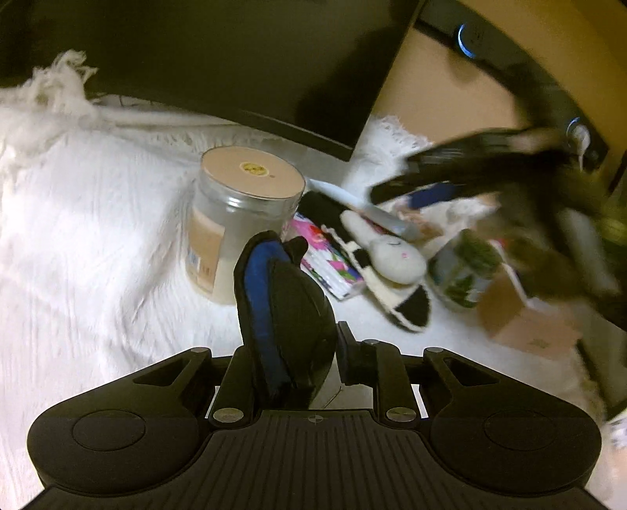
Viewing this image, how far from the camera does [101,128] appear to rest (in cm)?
25.9

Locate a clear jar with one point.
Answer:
(243, 219)

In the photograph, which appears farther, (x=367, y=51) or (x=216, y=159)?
(x=367, y=51)

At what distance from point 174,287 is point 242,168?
0.109 m

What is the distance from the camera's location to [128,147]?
246 mm

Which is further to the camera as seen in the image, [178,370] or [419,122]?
[419,122]

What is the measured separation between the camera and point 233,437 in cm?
5.4

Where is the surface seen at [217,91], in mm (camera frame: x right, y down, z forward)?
(-113, -193, 283)

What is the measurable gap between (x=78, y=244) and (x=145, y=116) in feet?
0.712

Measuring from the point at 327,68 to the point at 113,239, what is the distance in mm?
270

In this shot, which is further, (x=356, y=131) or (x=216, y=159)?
(x=356, y=131)

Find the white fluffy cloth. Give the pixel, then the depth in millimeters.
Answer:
[86, 219], 185 millimeters

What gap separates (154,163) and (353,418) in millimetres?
281

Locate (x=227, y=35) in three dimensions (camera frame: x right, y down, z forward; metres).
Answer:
(-0.098, -0.250, 0.245)

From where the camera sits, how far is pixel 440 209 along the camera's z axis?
1.431ft

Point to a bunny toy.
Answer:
[392, 255]

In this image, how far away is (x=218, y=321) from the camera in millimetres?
210

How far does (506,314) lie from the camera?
30.7cm

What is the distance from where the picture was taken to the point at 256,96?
0.288 meters

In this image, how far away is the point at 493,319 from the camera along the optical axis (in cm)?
32.7
